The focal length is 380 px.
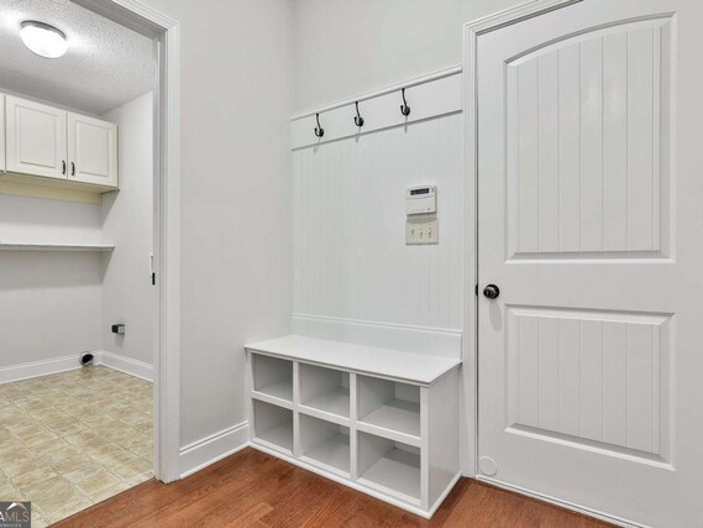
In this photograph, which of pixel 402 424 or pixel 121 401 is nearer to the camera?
pixel 402 424

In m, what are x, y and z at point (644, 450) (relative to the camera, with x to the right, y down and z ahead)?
(1.10, 0.70, 1.43)

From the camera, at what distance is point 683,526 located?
1363 millimetres

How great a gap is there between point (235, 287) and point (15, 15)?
223cm

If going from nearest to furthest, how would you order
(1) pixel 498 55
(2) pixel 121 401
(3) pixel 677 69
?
1. (3) pixel 677 69
2. (1) pixel 498 55
3. (2) pixel 121 401

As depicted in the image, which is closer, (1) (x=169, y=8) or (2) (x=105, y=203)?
(1) (x=169, y=8)

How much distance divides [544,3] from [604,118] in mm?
568

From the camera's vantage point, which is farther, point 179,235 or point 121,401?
point 121,401

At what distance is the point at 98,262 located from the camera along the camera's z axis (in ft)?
12.7

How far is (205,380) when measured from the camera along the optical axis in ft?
6.25

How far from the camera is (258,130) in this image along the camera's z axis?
7.25 feet

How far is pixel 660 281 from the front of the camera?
140cm

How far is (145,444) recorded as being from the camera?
2.13m

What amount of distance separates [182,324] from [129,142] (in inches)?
102

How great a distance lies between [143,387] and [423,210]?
276cm

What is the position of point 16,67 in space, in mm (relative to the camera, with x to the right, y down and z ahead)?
(-2631, -1544, 2929)

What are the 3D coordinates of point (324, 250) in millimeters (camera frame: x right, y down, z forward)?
(-166, -83, 2295)

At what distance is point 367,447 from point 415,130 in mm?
1575

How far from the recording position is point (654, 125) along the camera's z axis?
4.62 feet

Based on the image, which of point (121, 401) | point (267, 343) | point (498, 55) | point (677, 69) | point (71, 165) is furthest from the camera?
point (71, 165)

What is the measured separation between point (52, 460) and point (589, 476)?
2.54 metres

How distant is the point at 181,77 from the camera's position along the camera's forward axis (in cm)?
180

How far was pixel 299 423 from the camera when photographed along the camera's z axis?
6.23ft
